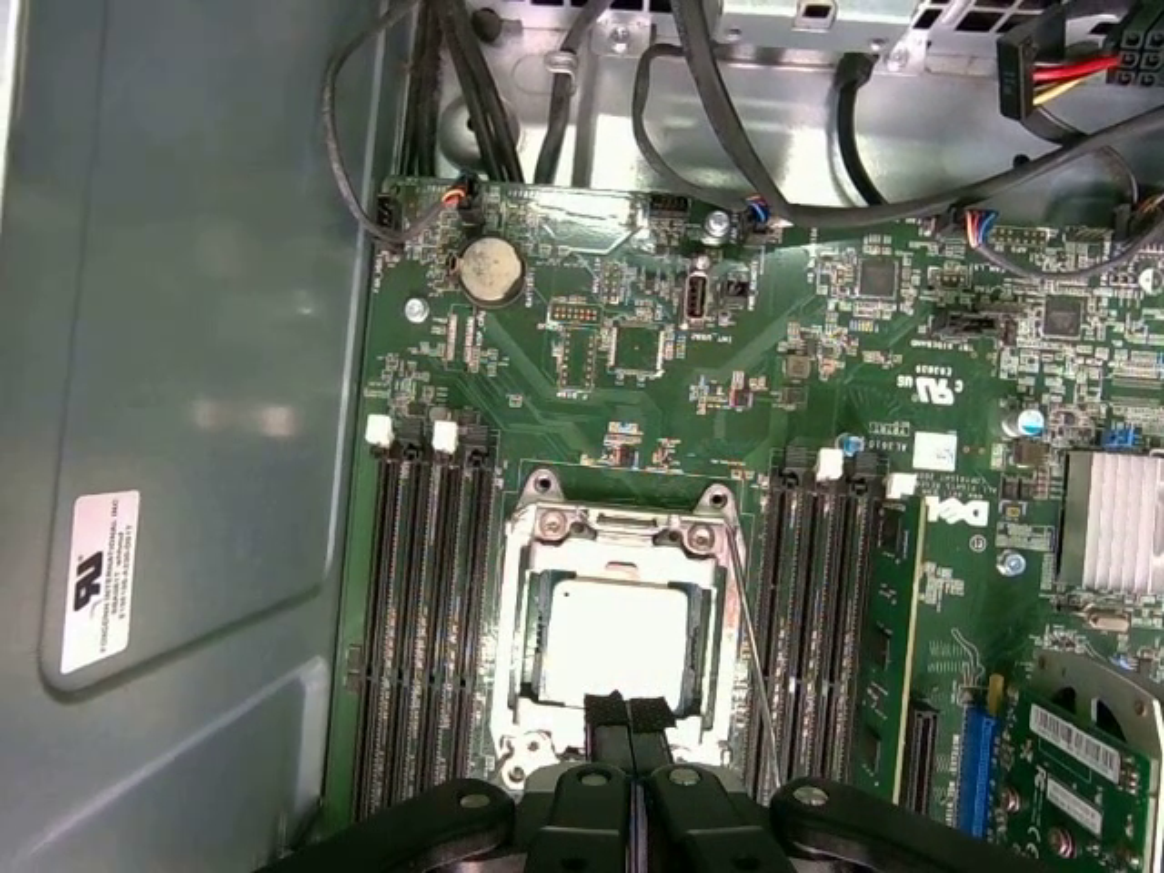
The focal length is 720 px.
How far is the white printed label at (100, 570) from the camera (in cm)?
12.8
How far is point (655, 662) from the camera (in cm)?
22.2
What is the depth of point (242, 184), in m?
0.160
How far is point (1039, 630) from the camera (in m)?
0.222
